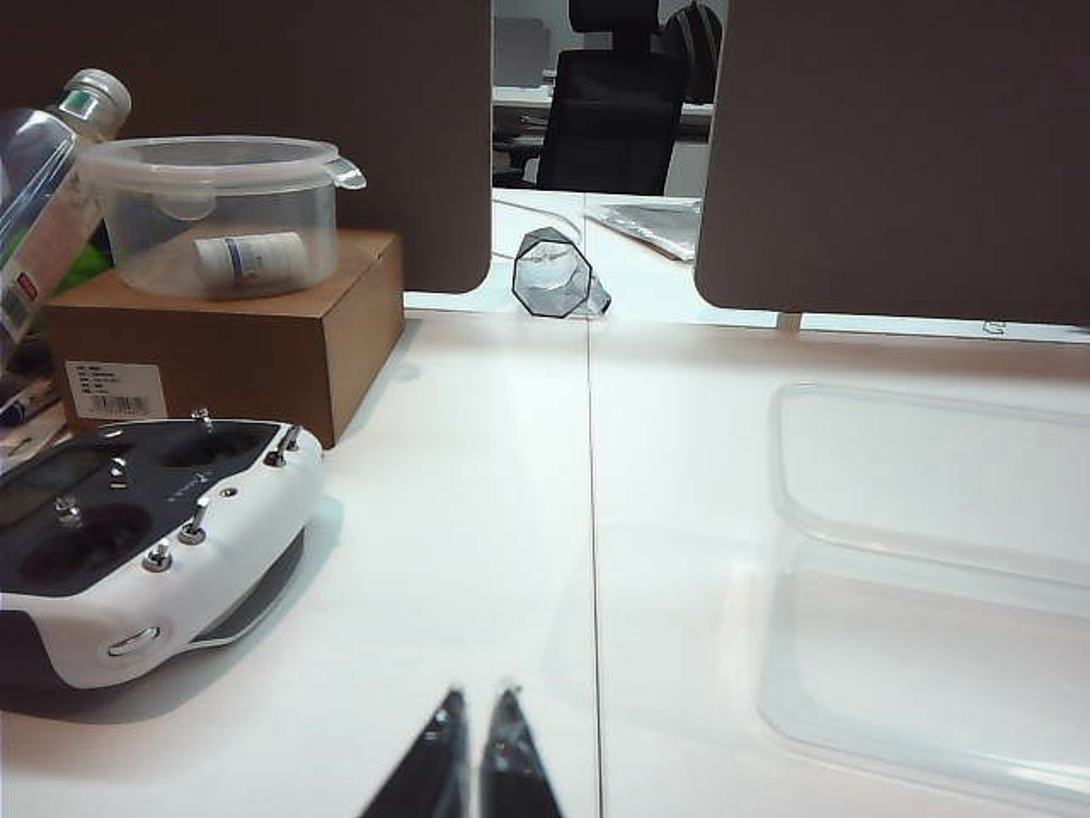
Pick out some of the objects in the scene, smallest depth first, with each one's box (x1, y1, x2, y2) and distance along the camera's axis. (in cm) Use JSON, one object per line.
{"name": "white remote controller", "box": [0, 411, 324, 690], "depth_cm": 30.2}
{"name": "clear plastic container", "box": [758, 385, 1090, 815], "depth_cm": 38.4}
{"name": "clear plastic container", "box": [80, 136, 366, 300], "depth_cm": 45.7}
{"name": "clear plastic bottle", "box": [0, 68, 131, 368], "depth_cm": 46.9}
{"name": "brown cardboard box", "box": [44, 230, 404, 448], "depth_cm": 47.2}
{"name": "small white bottle", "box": [194, 232, 308, 298], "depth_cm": 47.6}
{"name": "black monitor", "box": [0, 0, 490, 293], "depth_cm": 64.1}
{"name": "black monitor", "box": [697, 0, 1090, 325], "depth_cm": 67.3}
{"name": "silver plastic bag", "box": [586, 199, 702, 262], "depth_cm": 109.7}
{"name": "black office chair", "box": [536, 0, 686, 194], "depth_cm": 225.7}

